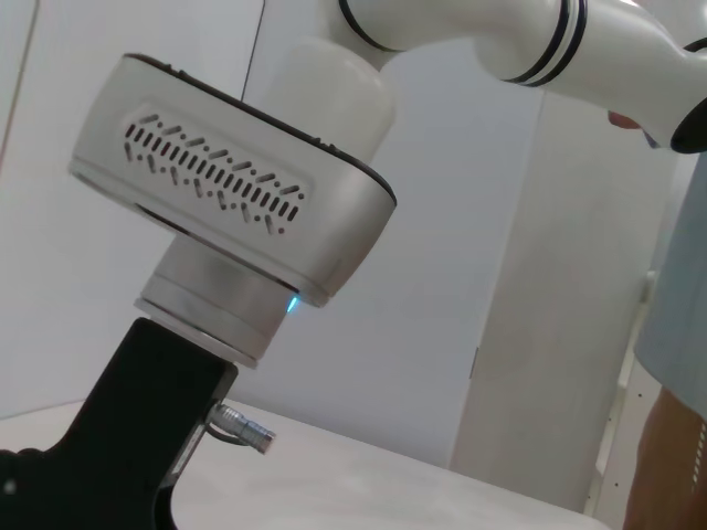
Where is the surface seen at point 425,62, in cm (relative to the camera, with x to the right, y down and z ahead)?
(10.7, -27.6, 90.5)

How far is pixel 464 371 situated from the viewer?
3.073ft

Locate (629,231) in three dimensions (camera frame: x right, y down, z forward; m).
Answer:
(0.778, -0.101, 1.865)

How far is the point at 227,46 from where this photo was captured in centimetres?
87.0

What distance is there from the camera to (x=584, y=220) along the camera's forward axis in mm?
1827

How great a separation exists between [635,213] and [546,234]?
0.270 meters

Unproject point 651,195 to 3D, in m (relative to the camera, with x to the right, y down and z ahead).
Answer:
(0.835, -0.198, 1.860)

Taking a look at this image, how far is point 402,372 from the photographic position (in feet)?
3.065

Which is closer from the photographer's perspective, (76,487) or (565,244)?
(76,487)

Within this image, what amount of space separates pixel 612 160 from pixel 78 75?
1.533 metres

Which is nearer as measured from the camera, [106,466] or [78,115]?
[106,466]

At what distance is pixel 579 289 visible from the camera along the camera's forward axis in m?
1.854

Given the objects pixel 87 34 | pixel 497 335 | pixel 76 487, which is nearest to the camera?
pixel 76 487

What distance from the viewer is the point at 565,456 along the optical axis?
1.921 meters

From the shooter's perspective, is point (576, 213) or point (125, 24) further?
point (576, 213)

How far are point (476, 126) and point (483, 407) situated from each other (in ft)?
3.547

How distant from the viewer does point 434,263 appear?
92.6cm

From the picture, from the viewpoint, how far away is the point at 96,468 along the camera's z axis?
27.0 cm

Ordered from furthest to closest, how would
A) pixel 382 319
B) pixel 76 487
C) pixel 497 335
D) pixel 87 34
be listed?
1. pixel 497 335
2. pixel 382 319
3. pixel 87 34
4. pixel 76 487

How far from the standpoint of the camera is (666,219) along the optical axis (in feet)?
6.131

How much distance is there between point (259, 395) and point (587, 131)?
1266 millimetres

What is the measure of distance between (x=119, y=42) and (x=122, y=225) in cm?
19.4

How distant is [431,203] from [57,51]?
0.501m
